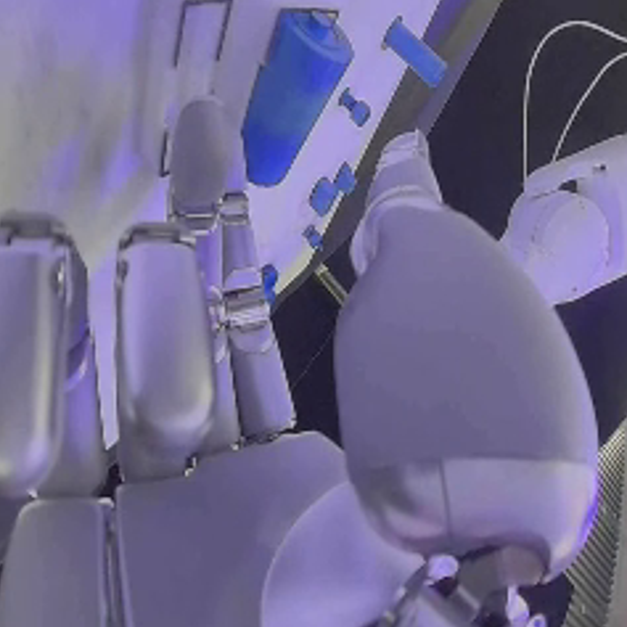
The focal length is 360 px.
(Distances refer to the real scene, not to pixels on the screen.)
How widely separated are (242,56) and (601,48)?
72.6 centimetres

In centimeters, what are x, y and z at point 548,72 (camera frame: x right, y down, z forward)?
(46.3, -34.7, 53.2)

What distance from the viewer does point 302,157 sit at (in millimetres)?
235

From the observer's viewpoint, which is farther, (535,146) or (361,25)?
(535,146)

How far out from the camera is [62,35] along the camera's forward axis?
6.5cm

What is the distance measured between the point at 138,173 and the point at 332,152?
18.6cm

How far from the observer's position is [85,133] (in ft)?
0.302

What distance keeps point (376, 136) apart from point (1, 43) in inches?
14.45

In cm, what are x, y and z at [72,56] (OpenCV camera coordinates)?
(-6.6, -5.3, 7.2)

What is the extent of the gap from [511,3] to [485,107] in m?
0.179

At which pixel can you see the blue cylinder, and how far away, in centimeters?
[289,91], 12.4 centimeters

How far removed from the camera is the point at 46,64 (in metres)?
0.067

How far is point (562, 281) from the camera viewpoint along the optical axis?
0.284 metres

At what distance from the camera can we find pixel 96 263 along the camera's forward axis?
0.136 meters

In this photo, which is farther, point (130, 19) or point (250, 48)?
point (250, 48)

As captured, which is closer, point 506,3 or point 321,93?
point 321,93

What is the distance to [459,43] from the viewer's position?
1.411 ft

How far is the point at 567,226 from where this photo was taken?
0.272 metres
